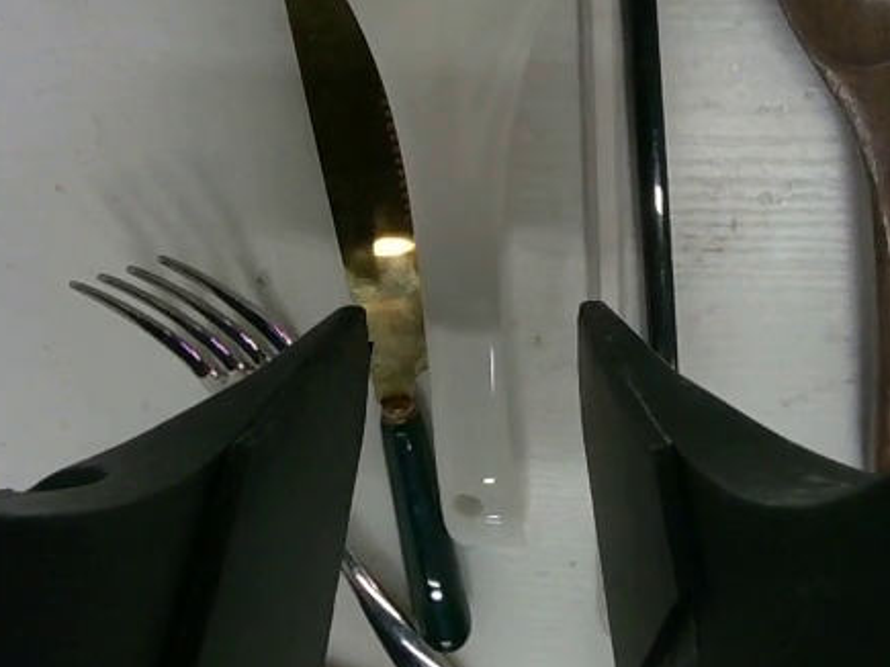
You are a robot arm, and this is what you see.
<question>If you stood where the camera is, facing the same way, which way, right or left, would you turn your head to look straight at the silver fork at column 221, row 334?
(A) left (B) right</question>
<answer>(A) left</answer>
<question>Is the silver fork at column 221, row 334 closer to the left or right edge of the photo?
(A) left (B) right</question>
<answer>(A) left</answer>
